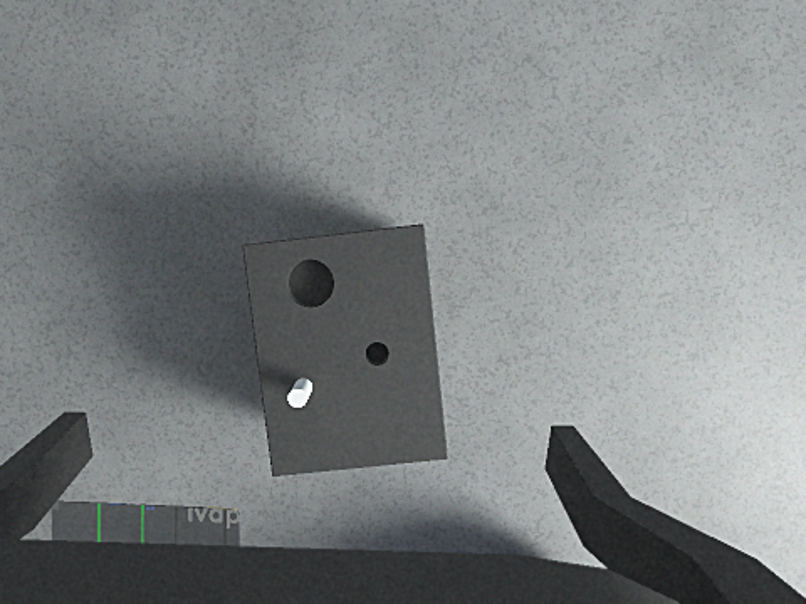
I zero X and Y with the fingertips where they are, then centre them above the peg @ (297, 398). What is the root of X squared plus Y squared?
1 cm
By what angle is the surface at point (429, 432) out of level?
0°
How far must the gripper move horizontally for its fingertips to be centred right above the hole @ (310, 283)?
3 cm
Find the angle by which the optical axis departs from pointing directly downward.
6°
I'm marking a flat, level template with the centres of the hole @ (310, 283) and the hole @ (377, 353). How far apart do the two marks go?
3 cm
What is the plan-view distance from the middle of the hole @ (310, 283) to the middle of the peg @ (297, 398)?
4 cm
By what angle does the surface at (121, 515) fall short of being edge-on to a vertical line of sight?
90°
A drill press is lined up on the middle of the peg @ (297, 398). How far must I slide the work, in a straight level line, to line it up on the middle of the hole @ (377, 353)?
3 cm
